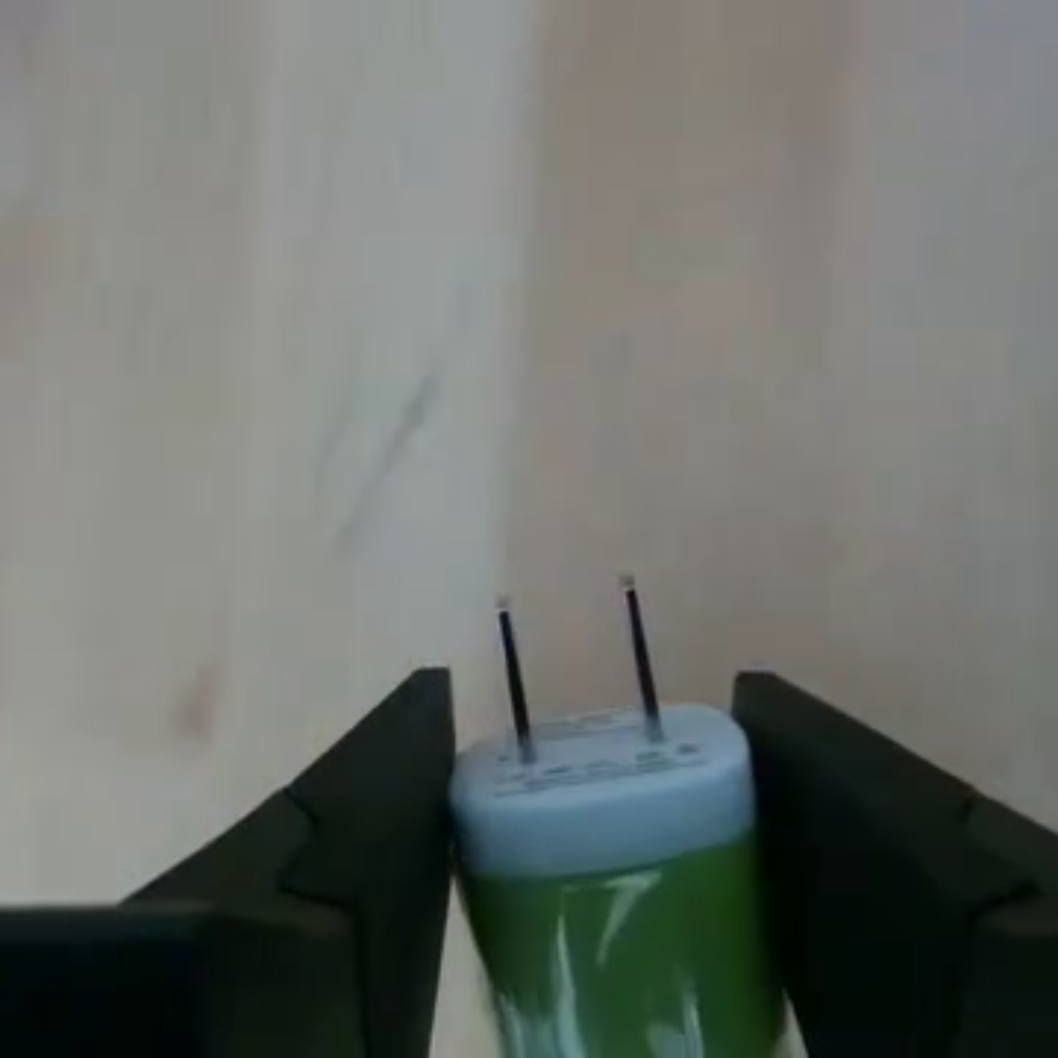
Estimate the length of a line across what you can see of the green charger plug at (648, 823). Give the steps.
Real span ≈ 2.6 cm
Endpoints: (457, 847), (752, 811)
Apparent span = sqrt((752 - 457)^2 + (847 - 811)^2) = 297 px
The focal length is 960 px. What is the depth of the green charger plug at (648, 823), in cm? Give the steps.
Distance = focal length * real span / apparent span = 960 * 2.6 / 297 = 8.4 cm
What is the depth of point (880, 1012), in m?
0.071
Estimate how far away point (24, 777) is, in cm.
16.3
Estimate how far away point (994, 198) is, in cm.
12.4
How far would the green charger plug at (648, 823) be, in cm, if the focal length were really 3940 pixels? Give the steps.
Distance = focal length * real span / apparent span = 3940 * 2.6 / 297 = 34.5 cm
